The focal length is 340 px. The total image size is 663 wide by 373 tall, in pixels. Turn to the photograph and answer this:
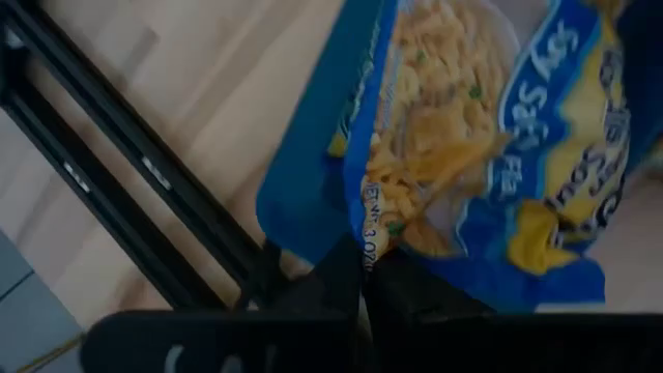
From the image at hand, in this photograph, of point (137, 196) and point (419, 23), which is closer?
point (419, 23)

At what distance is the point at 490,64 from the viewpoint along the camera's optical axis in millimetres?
99

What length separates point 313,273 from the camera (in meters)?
0.074

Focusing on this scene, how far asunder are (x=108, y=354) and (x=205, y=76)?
224mm

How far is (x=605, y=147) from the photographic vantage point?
10.3 centimetres

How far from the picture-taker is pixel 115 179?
25.7cm

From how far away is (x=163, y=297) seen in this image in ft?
0.793

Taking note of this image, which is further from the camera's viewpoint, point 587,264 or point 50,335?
point 50,335

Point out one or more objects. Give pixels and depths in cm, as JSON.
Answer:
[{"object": "blue-trimmed Maruchan packet", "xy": [467, 134], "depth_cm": 9.8}]

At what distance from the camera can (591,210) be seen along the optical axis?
108 mm

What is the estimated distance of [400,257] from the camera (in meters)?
0.082

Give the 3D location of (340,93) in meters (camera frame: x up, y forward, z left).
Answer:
(0.043, 0.151, -0.003)

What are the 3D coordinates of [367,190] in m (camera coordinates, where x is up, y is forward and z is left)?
(0.000, 0.087, -0.009)

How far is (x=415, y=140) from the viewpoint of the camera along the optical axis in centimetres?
9.4

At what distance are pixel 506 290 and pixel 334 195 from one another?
7.8cm

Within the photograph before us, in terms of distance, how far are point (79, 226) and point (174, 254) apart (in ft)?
0.314

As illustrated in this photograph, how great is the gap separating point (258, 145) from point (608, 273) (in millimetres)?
220
